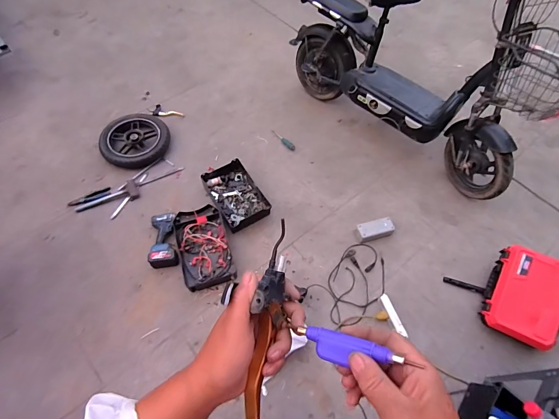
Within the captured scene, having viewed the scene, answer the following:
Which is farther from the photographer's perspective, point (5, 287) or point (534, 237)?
point (534, 237)

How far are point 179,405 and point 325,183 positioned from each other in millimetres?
1434

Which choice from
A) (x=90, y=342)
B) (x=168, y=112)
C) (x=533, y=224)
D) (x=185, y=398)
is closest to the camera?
(x=185, y=398)

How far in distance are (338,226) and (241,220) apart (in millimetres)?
452

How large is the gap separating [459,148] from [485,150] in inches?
4.26

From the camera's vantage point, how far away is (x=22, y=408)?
3.585 ft

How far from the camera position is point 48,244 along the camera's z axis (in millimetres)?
1407

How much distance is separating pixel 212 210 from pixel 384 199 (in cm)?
84.2

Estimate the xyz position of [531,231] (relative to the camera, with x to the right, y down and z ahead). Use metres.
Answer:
(1.203, 0.104, 1.591)

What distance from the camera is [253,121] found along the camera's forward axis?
1846 millimetres

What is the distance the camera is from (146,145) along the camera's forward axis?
66.64 inches

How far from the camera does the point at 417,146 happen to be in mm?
1834

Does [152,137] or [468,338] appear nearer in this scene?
[468,338]

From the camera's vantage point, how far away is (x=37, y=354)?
1.18m

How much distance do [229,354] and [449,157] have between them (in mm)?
1651

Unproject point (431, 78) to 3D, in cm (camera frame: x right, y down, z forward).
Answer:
(92.6, -79.7, 203.2)

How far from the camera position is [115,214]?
1511mm

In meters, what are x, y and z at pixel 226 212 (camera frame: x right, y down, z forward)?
(-0.246, 0.013, 1.539)

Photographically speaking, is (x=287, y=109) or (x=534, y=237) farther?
(x=287, y=109)

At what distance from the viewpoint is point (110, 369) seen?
1.19 m

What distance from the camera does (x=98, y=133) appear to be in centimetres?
167.4

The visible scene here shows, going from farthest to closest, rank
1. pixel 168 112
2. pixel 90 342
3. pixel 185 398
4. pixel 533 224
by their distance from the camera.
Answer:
pixel 168 112, pixel 533 224, pixel 90 342, pixel 185 398

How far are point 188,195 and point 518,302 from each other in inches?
56.95
